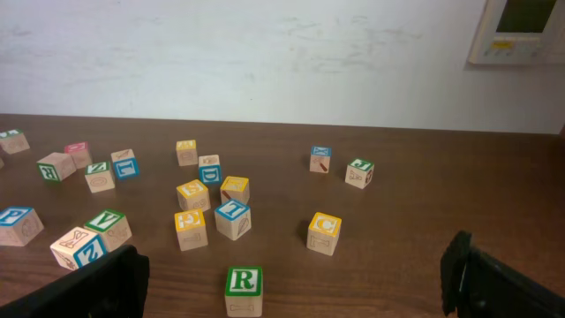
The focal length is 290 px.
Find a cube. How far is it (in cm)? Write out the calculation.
Pixel: (324, 228)
Edge pixels: (318, 251), (329, 214)
Apparent size = √((329 − 318)² + (251 − 214)²) = 39 px
Real size ≈ 4.1 cm
Depth = focal length × real size / apparent size = 290 × 4.1 / 39 = 30.5 cm
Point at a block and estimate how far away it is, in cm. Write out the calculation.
Pixel: (20, 222)
Edge pixels: (22, 207), (22, 246)
Apparent size = 246 − 207 = 39 px
Real size ≈ 4.3 cm
Depth = focal length × real size / apparent size = 290 × 4.3 / 39 = 32.0 cm
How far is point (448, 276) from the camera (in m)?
0.090
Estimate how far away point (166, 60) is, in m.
0.574
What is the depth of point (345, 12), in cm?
51.6
